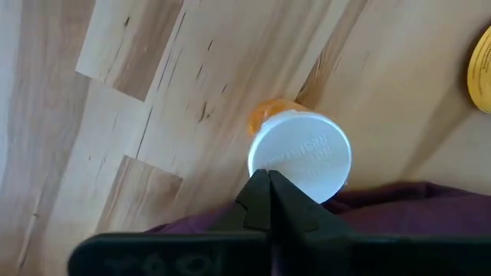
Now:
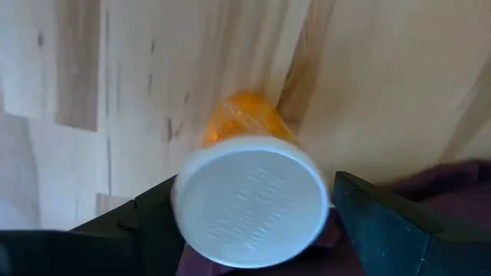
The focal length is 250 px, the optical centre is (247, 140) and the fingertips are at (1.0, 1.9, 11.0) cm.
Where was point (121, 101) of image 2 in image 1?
[172, 80]
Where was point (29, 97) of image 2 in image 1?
[99, 62]
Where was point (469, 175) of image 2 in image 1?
[419, 192]
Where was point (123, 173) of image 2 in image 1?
[153, 141]
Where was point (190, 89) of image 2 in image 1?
[228, 83]
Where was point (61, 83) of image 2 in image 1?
[130, 57]
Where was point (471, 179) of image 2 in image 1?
[420, 195]
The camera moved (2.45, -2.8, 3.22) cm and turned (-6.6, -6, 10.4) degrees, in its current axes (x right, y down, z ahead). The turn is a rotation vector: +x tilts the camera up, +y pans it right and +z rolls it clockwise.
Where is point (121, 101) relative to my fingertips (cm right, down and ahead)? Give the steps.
In image 1: (172, 80)
Lens distortion: small
With the camera's turn undone = (172, 80) rotated by (6.6, 6, -10.4) degrees = (186, 63)
Disparity in x = 186 - 121 = 65 px
Pixels from centre = 186 - 247 = -61 px
Depth = (focal length * move right - pixels from centre * move ahead) / disparity = (250 * 2.45 - (-61) * 3.22) / 65 = (612.5 - (-196.42)) / 65 = 808.92 / 65 = 12.4 cm
Right of the camera = (x - centre x) * depth / focal length = (121 - 247) * 12.4 / 250 = -6.2 cm
Down from the camera = (y - centre y) * depth / focal length = (101 - 140) * 12.4 / 250 = -1.9 cm
From the fingertips = (right, down, depth) - fingertips = (-6.2, -1.9, 12.4) - (1.0, 1.9, 11.0) = (-7.2, -3.8, 1.4) cm
Would the fingertips close on that exact spot? no
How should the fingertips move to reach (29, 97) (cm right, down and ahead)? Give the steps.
In image 1: (99, 62)
Lens distortion: small
With the camera's turn undone = (99, 62) rotated by (6.6, 6, -10.4) degrees = (114, 60)
Disparity in x = 114 - 29 = 85 px
Pixels from centre = 114 - 247 = -133 px
Depth = (focal length * move right - pixels from centre * move ahead) / disparity = (250 * 2.45 - (-133) * 3.22) / 85 = (612.5 - (-428.26)) / 85 = 1040.76 / 85 = 12.2 cm
Right of the camera ≈ -10.8 cm
Down from the camera ≈ -2.1 cm
From the fingertips = (right, down, depth) - fingertips = (-10.8, -2.1, 12.2) - (1.0, 1.9, 11.0) = (-11.8, -4.0, 1.2) cm
Would the fingertips close on that exact spot? no
